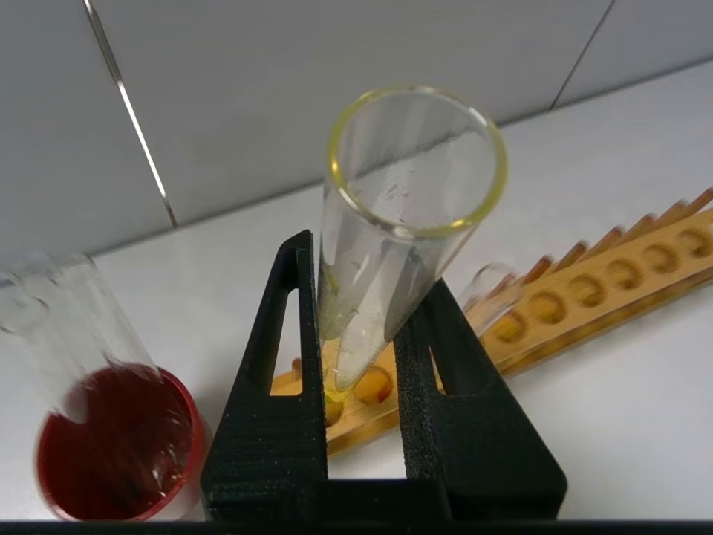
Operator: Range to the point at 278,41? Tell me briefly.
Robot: Looks like 0.299 m.
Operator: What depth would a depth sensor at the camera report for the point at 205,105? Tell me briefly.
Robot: Roughly 0.312 m from the viewpoint.
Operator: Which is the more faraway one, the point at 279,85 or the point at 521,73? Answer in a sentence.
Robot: My answer is the point at 521,73.
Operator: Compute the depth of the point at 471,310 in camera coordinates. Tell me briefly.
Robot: 0.292 m.
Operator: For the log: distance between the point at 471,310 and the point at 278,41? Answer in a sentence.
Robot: It's about 0.206 m.
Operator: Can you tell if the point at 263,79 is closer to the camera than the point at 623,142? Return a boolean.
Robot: True
